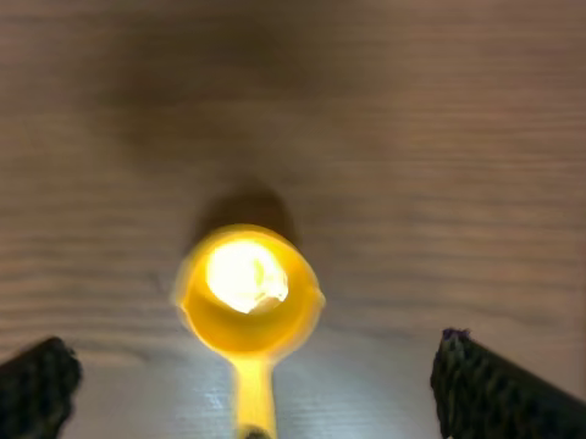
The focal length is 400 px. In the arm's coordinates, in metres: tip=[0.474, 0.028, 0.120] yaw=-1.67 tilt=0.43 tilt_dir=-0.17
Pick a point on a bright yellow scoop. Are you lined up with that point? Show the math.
Bright yellow scoop: at (249, 299)
Where the gripper would land: (247, 276)
Error right in the image: about 0.001 m
Error up in the image: about -0.013 m
Image right, in the arm's axes = (cos(yaw), sin(yaw)) = (cos(-1.67), sin(-1.67)) = (-0.099, -0.995)
Image up, in the arm's axes = (-sin(yaw), cos(yaw)) = (0.995, -0.099)
Move = error right * image right + error up * image up = 0.001 * (-0.099, -0.995) + (-0.013) * (0.995, -0.099) = (-0.013, 0.000) m
New position = tip + move = (0.474, 0.028) + (-0.013, 0.000) = (0.461, 0.028) m
Distance to move = sqrt((-0.013)^2 + 0.000^2) = 0.013 m
Lined up (within 0.02 m)? 0.013 < 0.02, so yes
